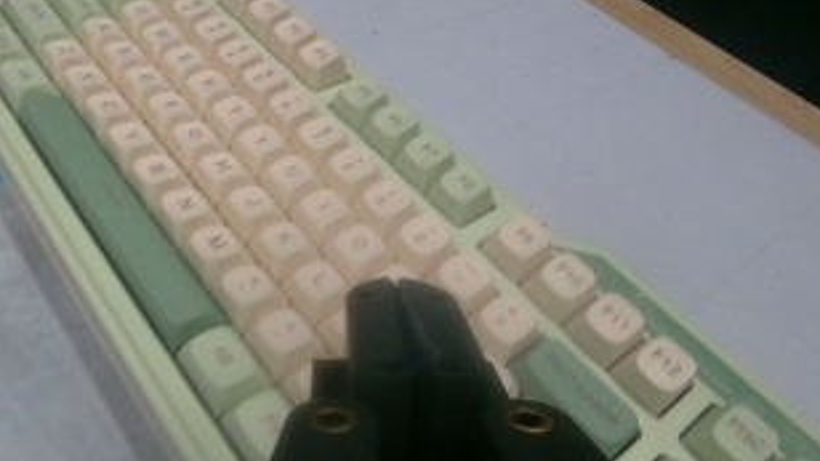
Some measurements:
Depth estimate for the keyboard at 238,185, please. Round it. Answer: 20 centimeters
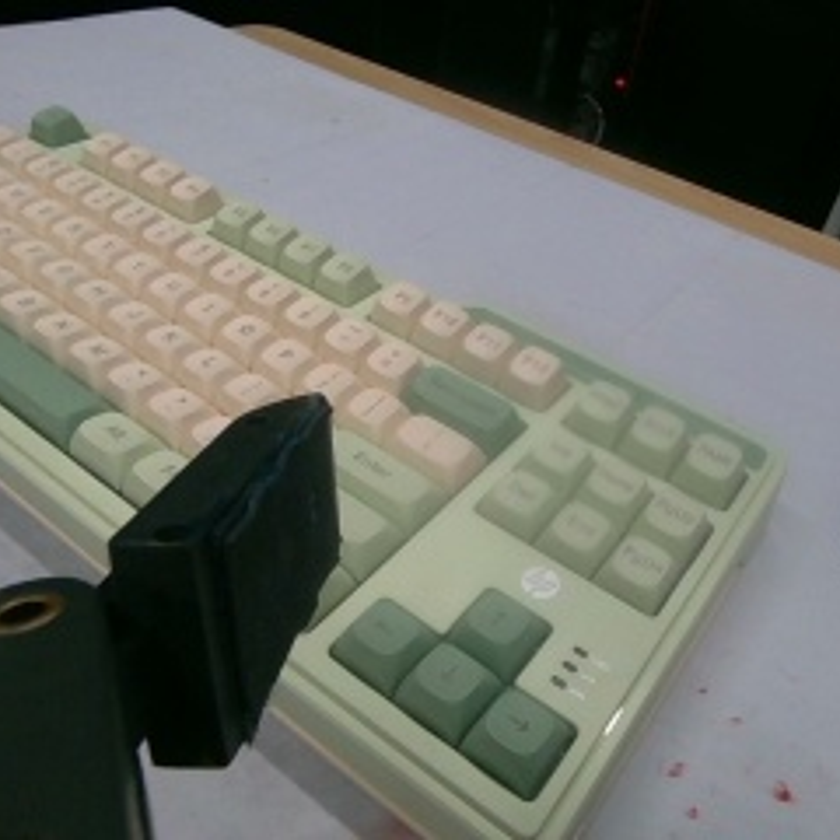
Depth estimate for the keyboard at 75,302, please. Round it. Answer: 26 centimeters
